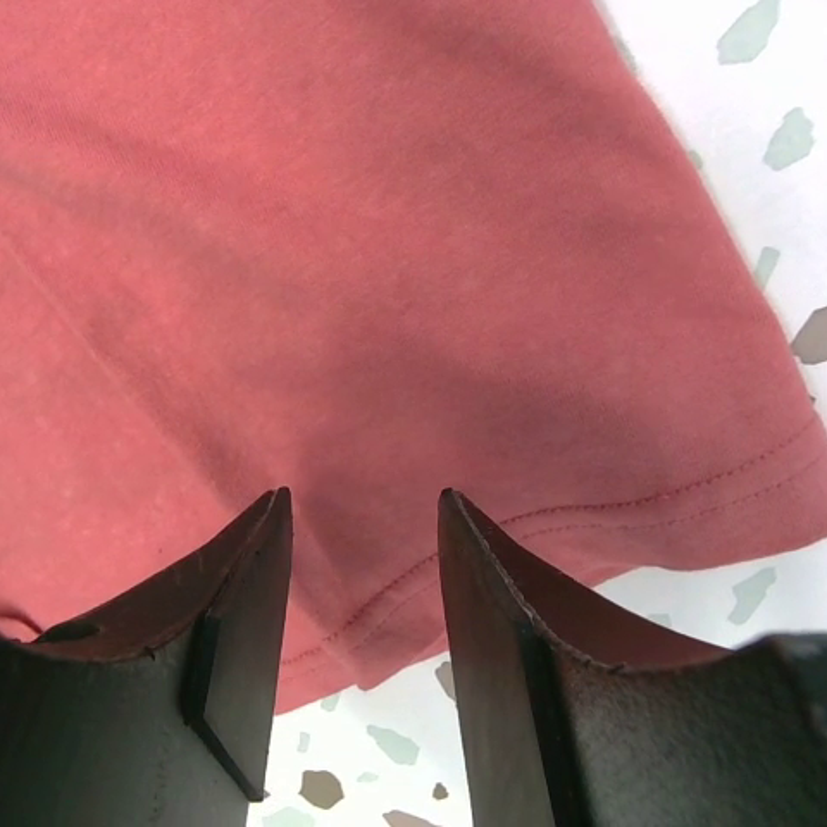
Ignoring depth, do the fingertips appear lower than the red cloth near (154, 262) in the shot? Yes
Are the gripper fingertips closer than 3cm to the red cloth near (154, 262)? No
